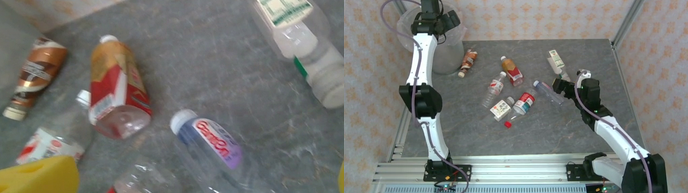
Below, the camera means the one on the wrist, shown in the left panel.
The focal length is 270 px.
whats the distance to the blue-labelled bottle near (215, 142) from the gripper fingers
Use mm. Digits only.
147

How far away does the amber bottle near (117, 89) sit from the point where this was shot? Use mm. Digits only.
325

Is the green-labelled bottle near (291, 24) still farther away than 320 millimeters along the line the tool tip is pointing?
Nope

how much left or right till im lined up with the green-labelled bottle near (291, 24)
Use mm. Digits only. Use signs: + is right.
83

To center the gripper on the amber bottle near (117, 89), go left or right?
left

